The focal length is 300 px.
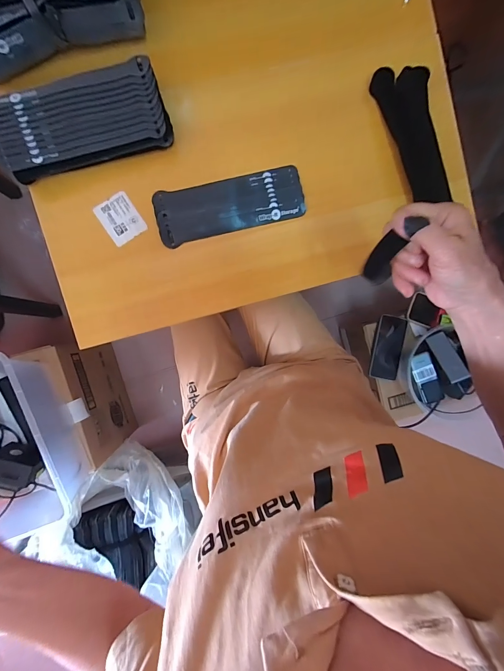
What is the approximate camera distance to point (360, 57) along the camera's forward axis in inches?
16.87

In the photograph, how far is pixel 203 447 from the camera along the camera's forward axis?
42.6 centimetres

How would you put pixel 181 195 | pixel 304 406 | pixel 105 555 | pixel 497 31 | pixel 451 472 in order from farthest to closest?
pixel 497 31 → pixel 105 555 → pixel 181 195 → pixel 304 406 → pixel 451 472

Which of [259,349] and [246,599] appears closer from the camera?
[246,599]

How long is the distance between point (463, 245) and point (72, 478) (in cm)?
65.3

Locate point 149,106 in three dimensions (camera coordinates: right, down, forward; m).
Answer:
(-0.123, -0.274, 0.371)

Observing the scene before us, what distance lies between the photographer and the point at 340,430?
0.280m

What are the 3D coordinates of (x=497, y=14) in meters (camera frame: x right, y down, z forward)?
(0.655, -0.850, 0.834)

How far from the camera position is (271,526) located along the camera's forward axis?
0.722 ft

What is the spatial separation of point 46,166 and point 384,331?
0.735m

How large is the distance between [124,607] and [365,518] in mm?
278

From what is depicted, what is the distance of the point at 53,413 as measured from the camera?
0.547 metres

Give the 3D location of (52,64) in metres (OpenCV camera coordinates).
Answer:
(-0.254, -0.345, 0.397)

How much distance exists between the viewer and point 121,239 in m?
0.406

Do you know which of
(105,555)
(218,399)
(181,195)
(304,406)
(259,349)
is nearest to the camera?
(304,406)

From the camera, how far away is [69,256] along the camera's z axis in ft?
1.293

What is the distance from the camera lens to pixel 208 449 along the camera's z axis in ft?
1.382

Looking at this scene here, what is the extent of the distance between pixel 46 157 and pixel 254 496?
1.476ft

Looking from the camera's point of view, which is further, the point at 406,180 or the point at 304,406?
the point at 406,180

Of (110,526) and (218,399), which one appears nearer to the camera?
(218,399)

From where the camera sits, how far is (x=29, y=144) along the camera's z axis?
36.1 cm

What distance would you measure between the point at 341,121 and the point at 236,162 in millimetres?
165

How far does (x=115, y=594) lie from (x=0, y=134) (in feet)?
1.718
